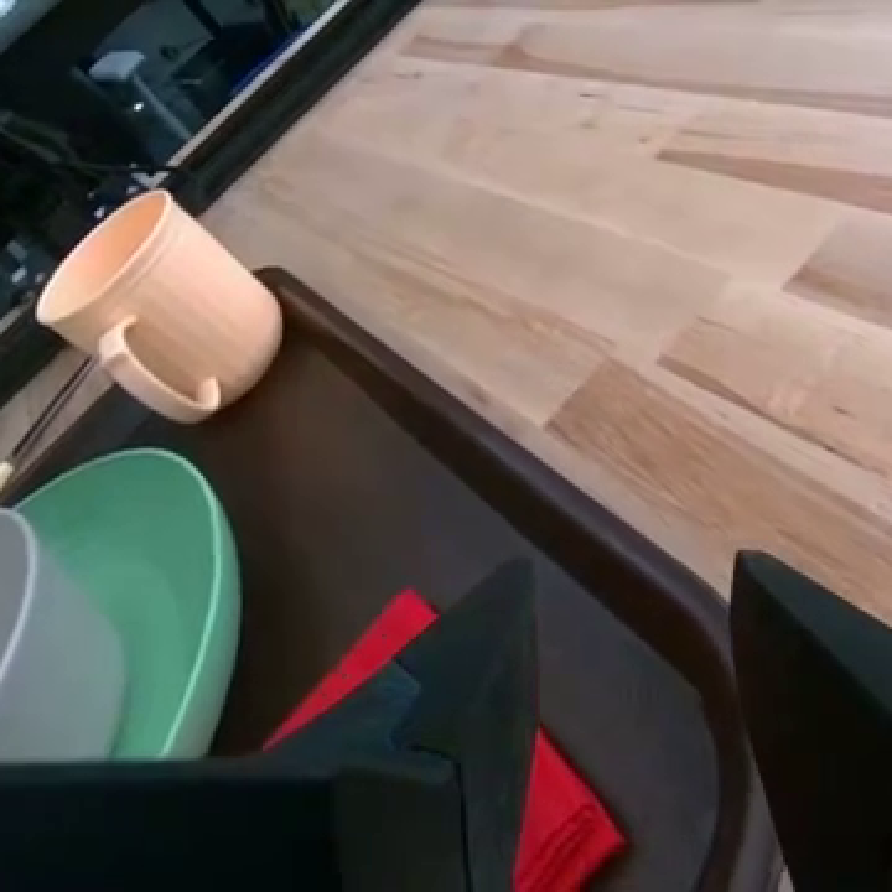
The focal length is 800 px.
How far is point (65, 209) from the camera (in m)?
0.593
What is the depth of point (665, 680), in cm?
22.0
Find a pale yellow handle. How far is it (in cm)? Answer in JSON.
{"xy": [184, 407], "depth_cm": 38.6}
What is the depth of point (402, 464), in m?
0.327
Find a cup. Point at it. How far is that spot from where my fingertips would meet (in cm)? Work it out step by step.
Where the fingertips would meet: pixel (633, 583), depth ≈ 10.9 cm
Cup: pixel (157, 306), depth ≈ 37.1 cm
Forward = object depth - fingertip depth = 37.1 - 10.9 = 26.2 cm
Right of the fingertips ≈ -19.6 cm
Down from the fingertips ≈ -8.4 cm
Total distance = sqrt(forward^2 + right^2 + down^2) = sqrt(26.2^2 + (-19.6)^2 + (-8.4)^2) = 33.8 cm
